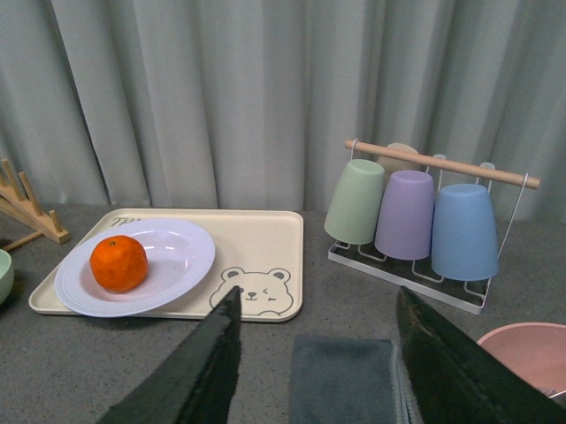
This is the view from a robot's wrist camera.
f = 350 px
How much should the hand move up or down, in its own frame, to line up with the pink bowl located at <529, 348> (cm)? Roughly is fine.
20 cm down
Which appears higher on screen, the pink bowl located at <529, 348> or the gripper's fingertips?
the gripper's fingertips
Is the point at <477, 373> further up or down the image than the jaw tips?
down
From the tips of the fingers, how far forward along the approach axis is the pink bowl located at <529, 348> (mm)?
149 mm
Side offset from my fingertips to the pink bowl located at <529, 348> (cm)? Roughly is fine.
22 cm to the right
